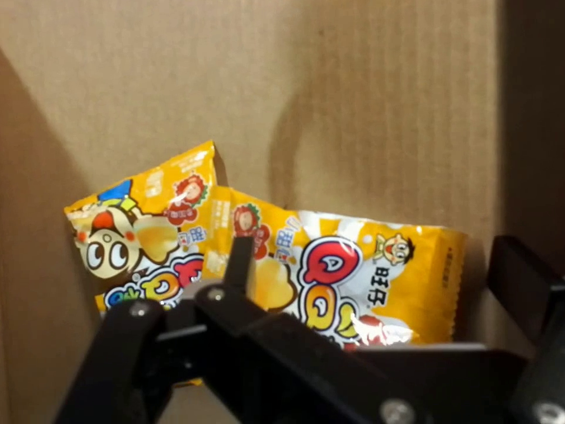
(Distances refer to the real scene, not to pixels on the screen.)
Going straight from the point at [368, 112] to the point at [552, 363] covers 0.123m.
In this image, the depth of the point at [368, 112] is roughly 0.181m.
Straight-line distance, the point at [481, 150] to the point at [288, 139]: 0.081m.
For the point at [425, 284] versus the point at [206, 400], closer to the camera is the point at [425, 284].
